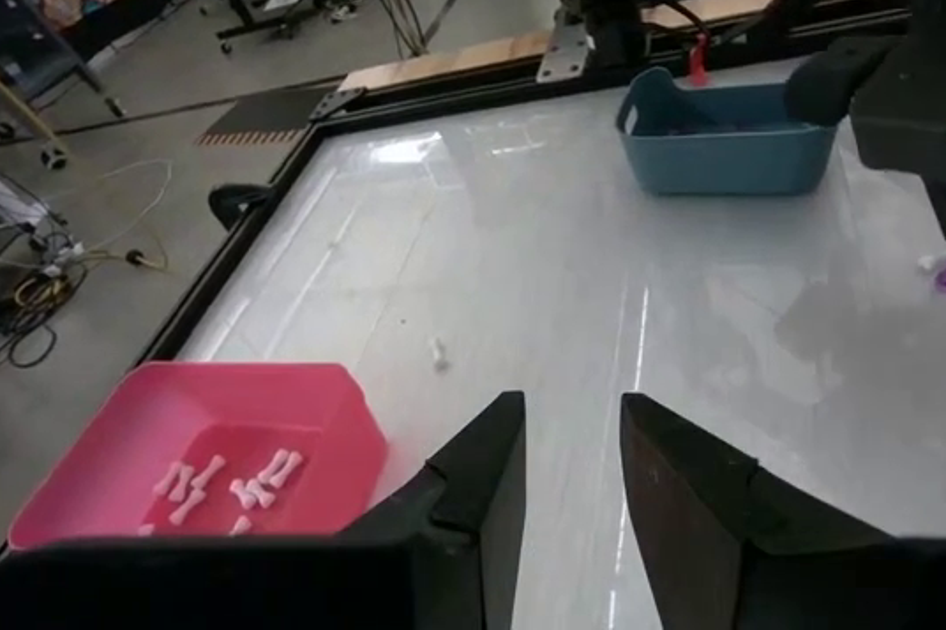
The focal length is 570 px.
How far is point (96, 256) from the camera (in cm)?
256.0
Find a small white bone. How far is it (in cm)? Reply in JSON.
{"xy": [196, 496], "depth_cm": 37.3}
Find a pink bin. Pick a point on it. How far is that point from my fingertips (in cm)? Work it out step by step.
Where the fingertips would meet: at (575, 417), depth ≈ 11.0 cm
Pink bin: at (186, 412), depth ≈ 40.6 cm
Ahead = object depth - fingertip depth = 40.6 - 11.0 = 29.6 cm
Right of the fingertips ≈ -25.1 cm
Down from the fingertips ≈ 4.9 cm
Straight-line distance = √(ahead² + right² + down²) = √(29.6² + (-25.1)² + 4.9²) = 39.1 cm
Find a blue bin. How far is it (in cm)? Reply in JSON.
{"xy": [715, 143], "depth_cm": 38.5}
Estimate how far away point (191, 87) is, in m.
3.761
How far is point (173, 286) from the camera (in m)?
2.219
